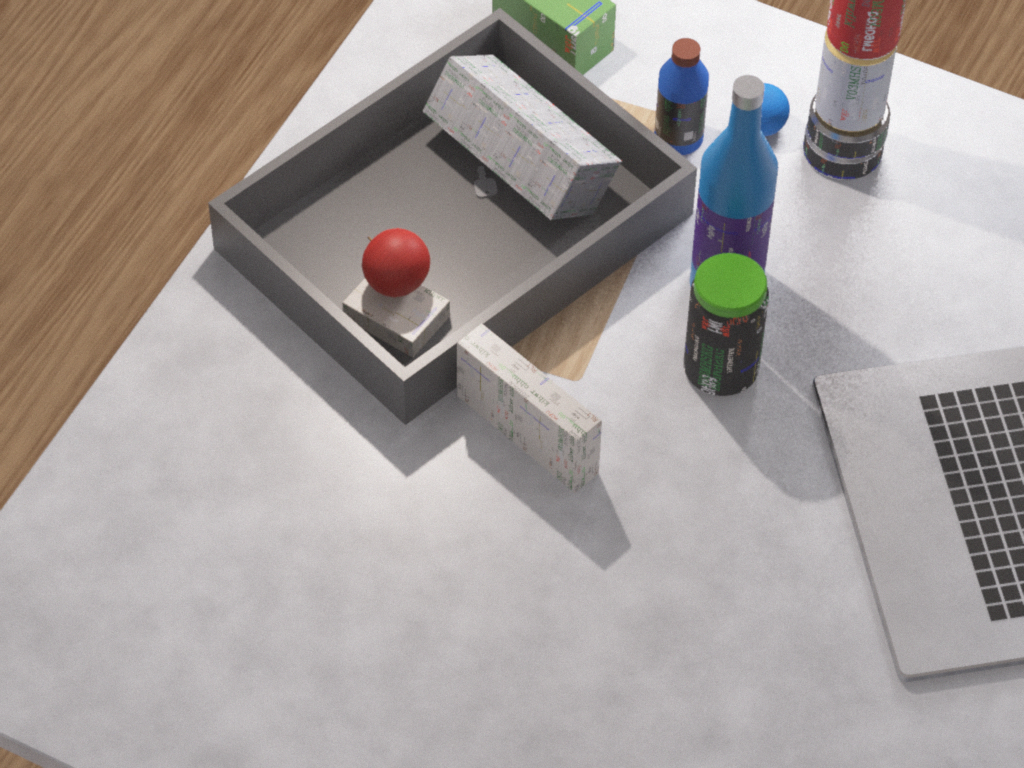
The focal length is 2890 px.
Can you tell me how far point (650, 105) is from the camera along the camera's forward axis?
310.1 centimetres

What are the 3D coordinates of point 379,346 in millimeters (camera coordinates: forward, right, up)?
(2817, -129, 37)

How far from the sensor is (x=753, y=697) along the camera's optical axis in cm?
267.7

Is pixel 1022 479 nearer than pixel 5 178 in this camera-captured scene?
Yes

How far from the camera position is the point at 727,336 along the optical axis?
2790 mm

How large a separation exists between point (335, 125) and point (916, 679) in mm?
833

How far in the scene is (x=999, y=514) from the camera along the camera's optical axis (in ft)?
9.13

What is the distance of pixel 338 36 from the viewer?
408.4cm

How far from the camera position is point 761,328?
2.81 m

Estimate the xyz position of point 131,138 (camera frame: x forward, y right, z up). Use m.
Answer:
(3.970, -0.524, 0.338)

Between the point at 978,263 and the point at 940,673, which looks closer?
the point at 940,673

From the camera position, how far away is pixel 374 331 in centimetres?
290.7

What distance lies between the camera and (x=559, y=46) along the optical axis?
10.154ft

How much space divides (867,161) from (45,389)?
1223 millimetres

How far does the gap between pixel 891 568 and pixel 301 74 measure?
5.163ft

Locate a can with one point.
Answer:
(852, 89)

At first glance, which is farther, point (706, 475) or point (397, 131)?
point (397, 131)

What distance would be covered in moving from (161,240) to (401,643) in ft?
4.23

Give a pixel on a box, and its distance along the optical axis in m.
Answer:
(521,136), 2.960 m
